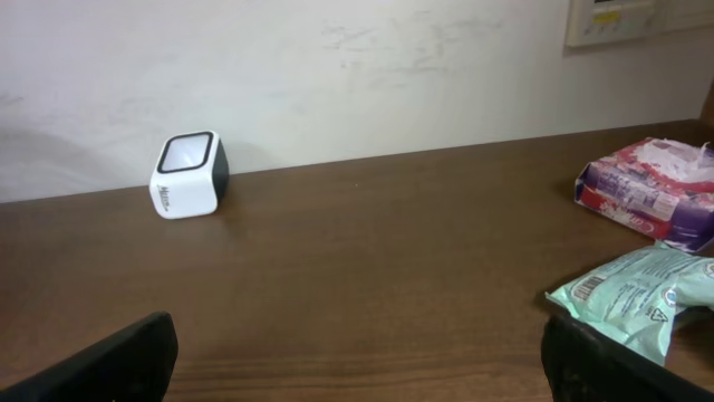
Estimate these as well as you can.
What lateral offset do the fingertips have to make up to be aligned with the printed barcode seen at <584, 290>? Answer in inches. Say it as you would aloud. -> seven inches to the right
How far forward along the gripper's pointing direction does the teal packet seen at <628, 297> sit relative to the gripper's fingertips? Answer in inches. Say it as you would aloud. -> five inches
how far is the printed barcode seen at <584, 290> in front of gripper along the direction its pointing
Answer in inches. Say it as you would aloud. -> six inches
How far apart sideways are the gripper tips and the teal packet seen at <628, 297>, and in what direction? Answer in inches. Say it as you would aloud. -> eight inches to the right
